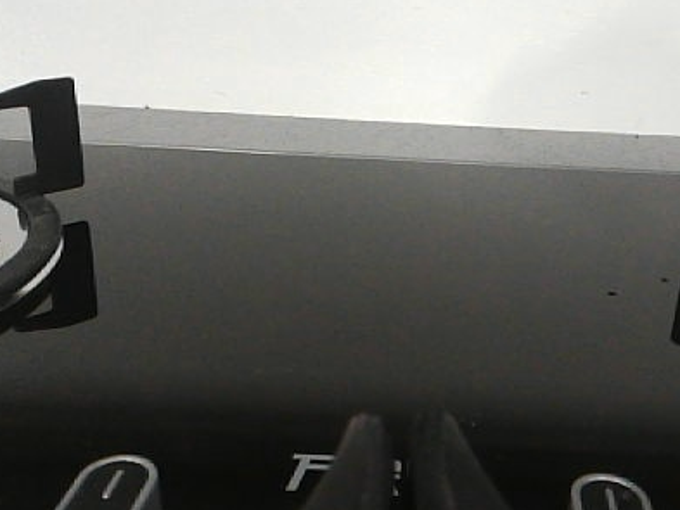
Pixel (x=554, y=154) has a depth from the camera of 50.9 cm.
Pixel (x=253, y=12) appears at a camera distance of 54.0 cm.
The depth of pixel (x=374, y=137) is 53.0 cm.
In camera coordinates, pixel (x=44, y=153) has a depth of 39.6 cm.
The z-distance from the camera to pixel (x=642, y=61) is 53.4 cm.
